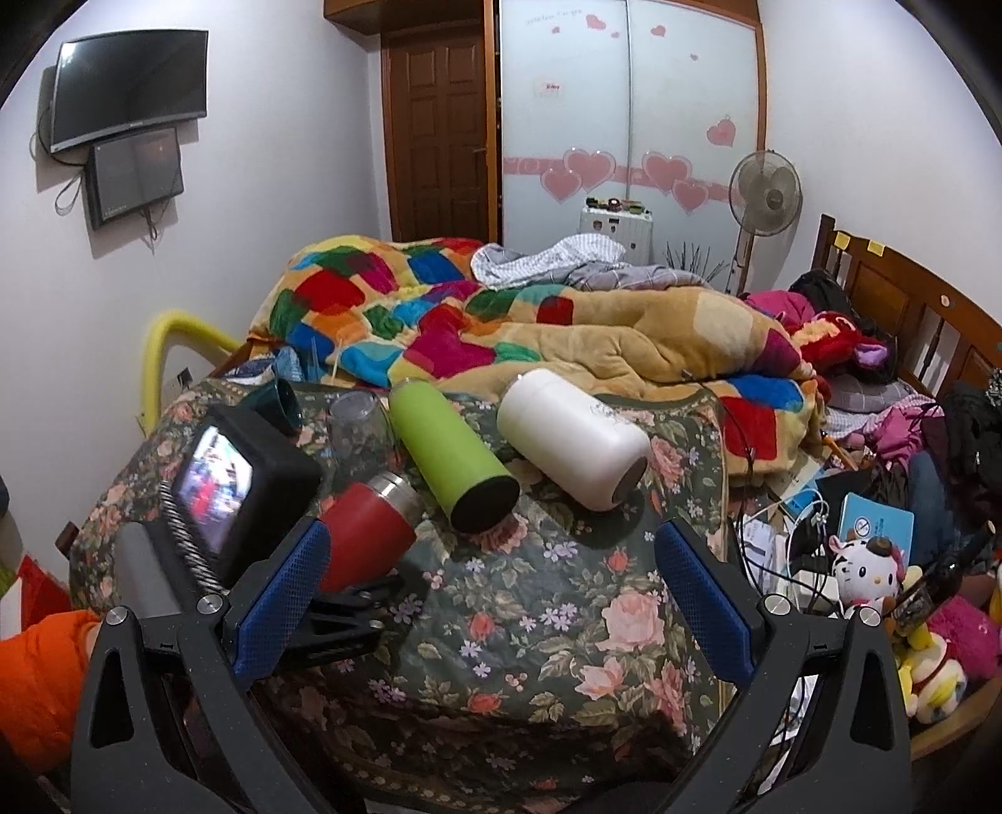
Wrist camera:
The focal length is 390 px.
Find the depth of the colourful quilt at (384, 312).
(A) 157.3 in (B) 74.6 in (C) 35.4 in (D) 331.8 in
C
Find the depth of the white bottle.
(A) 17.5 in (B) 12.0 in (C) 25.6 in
B
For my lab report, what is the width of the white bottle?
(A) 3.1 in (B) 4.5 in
A
